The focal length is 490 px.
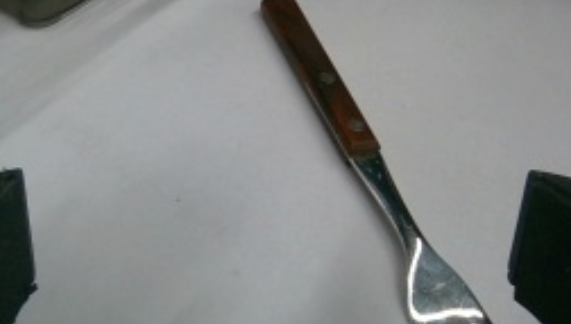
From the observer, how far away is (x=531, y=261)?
0.087 metres

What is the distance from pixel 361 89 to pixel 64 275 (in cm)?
14.1

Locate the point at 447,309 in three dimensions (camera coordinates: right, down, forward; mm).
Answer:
(48, 44, 154)

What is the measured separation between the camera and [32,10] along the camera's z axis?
19.7 cm

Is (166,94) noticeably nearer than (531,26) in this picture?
Yes

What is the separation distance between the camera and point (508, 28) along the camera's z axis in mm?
270

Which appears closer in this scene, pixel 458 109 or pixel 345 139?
pixel 345 139

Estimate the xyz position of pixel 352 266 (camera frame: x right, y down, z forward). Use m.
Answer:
(0.021, 0.033, 0.161)

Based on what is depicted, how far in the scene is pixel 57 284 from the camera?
5.38 inches

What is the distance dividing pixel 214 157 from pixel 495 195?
10.5 cm

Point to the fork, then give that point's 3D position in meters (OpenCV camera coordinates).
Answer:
[381,189], at (0.033, 0.009, 0.177)

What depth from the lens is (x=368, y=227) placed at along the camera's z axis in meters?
0.172

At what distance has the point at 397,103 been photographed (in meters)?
0.216

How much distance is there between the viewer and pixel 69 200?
0.155m

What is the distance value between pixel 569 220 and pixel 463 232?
0.103 m

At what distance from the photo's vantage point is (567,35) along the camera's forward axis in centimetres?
27.5

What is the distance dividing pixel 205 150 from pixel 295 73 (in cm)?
6.0

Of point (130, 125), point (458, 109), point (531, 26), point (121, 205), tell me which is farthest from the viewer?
point (531, 26)
